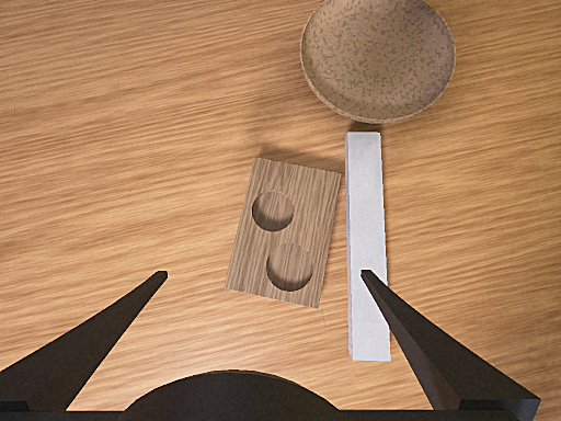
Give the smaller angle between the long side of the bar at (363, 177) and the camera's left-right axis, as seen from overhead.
approx. 89°

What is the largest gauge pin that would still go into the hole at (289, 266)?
approx. 0.037 m

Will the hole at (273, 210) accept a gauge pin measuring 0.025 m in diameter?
yes

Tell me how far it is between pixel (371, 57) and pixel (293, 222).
approx. 0.175 m

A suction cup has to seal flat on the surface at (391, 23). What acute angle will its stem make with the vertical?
approx. 0°

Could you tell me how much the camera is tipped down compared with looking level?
approx. 81°

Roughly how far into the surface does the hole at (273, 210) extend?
approx. 0.008 m

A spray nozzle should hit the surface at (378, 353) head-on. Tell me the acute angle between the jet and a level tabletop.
approx. 90°

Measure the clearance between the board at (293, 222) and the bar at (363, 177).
approx. 0.006 m

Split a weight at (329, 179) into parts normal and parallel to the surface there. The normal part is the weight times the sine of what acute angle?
approx. 90°

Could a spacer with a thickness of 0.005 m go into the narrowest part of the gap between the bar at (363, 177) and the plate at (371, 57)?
yes

